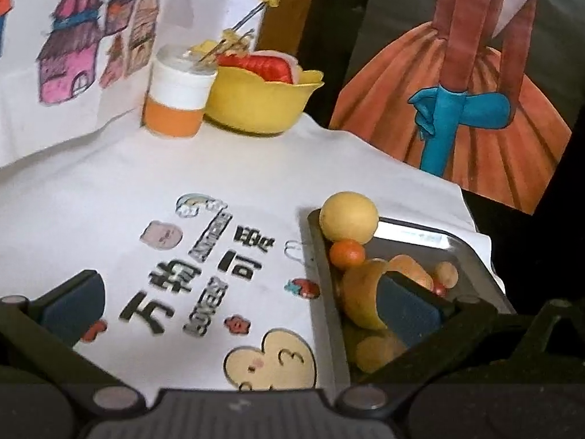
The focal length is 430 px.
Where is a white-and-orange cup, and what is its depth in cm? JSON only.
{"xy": [180, 84], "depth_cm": 52.5}
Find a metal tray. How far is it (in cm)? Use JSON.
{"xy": [429, 245], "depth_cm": 45.7}
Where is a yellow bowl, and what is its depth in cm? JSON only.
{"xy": [247, 103], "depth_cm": 59.6}
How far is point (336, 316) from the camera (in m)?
0.301
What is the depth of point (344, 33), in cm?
93.0
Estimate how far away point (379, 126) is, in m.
0.982
